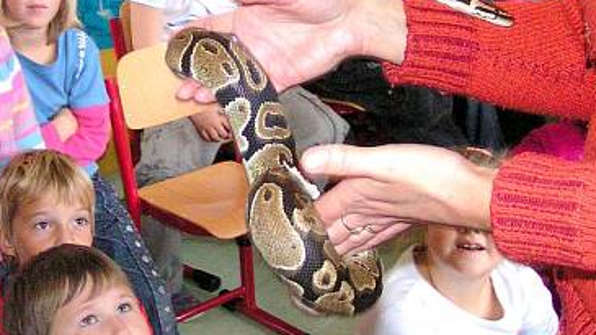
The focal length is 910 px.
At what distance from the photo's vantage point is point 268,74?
1.93 metres

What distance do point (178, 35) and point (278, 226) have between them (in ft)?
2.40

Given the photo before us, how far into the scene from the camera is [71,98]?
10.4 ft

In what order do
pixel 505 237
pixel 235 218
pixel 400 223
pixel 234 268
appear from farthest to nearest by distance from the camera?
1. pixel 234 268
2. pixel 235 218
3. pixel 400 223
4. pixel 505 237

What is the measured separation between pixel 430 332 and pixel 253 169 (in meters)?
0.58

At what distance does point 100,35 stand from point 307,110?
5.08 ft

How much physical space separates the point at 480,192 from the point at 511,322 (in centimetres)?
125

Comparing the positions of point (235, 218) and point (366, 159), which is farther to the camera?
point (235, 218)

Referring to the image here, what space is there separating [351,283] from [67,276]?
2.20ft

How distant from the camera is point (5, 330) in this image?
2110 mm

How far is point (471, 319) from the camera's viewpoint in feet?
7.51

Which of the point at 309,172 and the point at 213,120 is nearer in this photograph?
the point at 309,172

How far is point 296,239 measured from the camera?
1778mm

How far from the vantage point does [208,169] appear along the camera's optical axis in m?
3.79

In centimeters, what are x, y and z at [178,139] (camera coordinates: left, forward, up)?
(50, 381, 12)

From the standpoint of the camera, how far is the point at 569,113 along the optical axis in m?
1.68

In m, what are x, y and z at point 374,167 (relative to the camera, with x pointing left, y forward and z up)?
(-0.11, 1.29, 0.00)

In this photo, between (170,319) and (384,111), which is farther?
(384,111)

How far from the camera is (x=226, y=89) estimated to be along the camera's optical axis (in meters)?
2.13

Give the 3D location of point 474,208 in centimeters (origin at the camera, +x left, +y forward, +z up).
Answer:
(-24, 126, -6)

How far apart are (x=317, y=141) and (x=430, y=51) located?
7.75 ft

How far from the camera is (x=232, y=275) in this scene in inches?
170

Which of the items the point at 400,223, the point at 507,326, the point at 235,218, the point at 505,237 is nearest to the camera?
the point at 505,237
